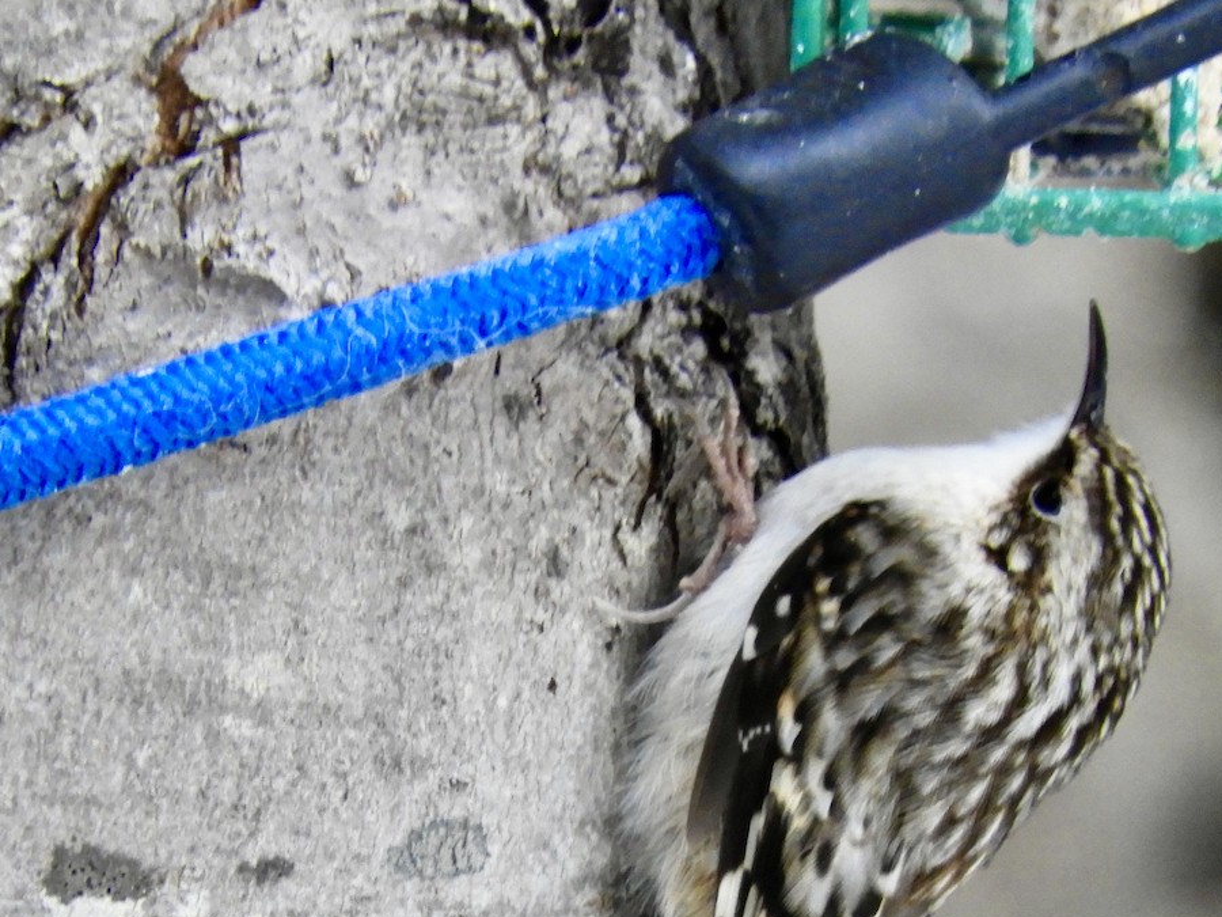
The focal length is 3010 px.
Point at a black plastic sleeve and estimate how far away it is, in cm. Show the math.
Location: (837, 166)
Edges: (713, 219), (990, 101)
Size in pixels = sqrt((990 - 713)^2 + (219 - 101)^2) = 301 px
True size ≈ 2.4 cm
Distance from the camera = focal length * true size / size in pixels = 3010 * 2.4 / 301 = 24.0 cm
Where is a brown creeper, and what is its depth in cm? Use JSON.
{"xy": [837, 788], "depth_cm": 29.8}
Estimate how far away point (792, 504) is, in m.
0.287
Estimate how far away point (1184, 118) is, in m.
0.280
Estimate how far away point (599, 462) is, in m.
0.263
